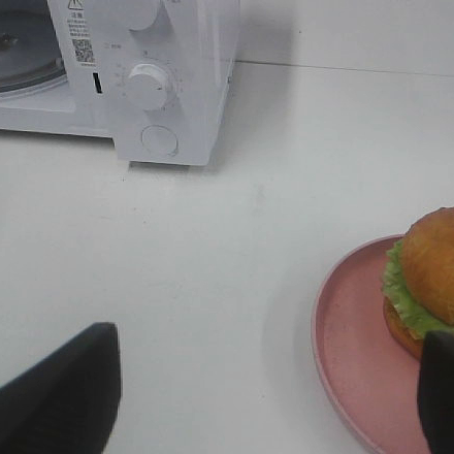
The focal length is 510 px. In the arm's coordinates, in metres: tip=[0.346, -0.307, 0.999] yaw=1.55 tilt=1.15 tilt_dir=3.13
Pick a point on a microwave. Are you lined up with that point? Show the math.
Microwave: at (185, 71)
Going straight down, the gripper lands: below the image
Offset right in the image ≈ -0.071 m
Offset up in the image ≈ 0.343 m
Image right, in the arm's axes = (cos(yaw), sin(yaw)) = (cos(1.55), sin(1.55)) = (0.021, 1.000)
Image up, in the arm's axes = (-sin(yaw), cos(yaw)) = (-1.000, 0.021)
Move = offset right × image right + offset up × image up = -0.071 × (0.021, 1.000) + 0.343 × (-1.000, 0.021) = (-0.344, -0.064) m
Goal = tip + move = (0.346, -0.307) + (-0.344, -0.064) = (0.002, -0.371) m
Length of the move = √((-0.344)² + (-0.064)²) = 0.350 m
Lined up (within 0.02 m)? 0.350 ≥ 0.02, so no
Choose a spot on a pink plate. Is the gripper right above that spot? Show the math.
Pink plate: at (341, 346)
Going straight down, the gripper lands: below the image
Offset right in the image ≈ 0.051 m
Offset up in the image ≈ 0.147 m
Image right, in the arm's axes = (cos(yaw), sin(yaw)) = (cos(1.55), sin(1.55)) = (0.021, 1.000)
Image up, in the arm's axes = (-sin(yaw), cos(yaw)) = (-1.000, 0.021)
Move = offset right × image right + offset up × image up = 0.051 × (0.021, 1.000) + 0.147 × (-1.000, 0.021) = (-0.146, 0.054) m
Goal = tip + move = (0.346, -0.307) + (-0.146, 0.054) = (0.200, -0.253) m
Length of the move = √((-0.146)² + 0.054²) = 0.156 m
Lined up (within 0.02 m)? 0.156 ≥ 0.02, so no
